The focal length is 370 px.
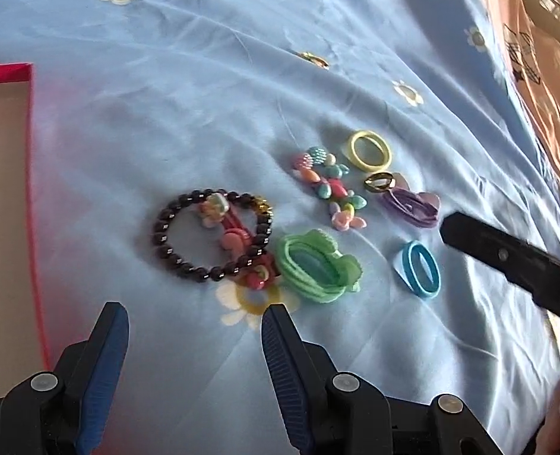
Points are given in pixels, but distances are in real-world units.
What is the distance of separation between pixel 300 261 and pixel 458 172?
222mm

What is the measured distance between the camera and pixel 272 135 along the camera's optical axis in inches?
10.12

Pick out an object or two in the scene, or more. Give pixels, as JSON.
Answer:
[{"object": "orange blanket", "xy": [556, 79]}, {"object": "dark bead bracelet", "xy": [206, 240]}]

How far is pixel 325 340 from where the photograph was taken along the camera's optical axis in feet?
0.620

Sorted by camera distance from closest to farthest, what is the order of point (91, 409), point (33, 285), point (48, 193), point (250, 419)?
point (91, 409), point (33, 285), point (250, 419), point (48, 193)

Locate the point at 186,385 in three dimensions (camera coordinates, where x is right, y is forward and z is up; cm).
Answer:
(-3.8, 14.8, -7.1)

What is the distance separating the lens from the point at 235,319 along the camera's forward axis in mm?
178

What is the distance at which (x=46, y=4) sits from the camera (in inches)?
9.32

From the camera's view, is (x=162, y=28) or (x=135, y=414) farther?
(x=162, y=28)

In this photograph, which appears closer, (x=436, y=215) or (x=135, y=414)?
(x=135, y=414)

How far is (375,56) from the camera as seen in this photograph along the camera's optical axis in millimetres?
434

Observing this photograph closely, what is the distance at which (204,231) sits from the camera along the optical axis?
0.199 metres

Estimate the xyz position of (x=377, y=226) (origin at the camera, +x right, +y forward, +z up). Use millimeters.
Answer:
(69, 250, 1)

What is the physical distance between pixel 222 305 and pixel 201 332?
19 mm

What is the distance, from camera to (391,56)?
1.519ft

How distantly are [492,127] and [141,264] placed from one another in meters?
0.559

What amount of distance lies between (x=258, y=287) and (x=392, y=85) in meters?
0.316

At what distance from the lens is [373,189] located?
26.3 cm
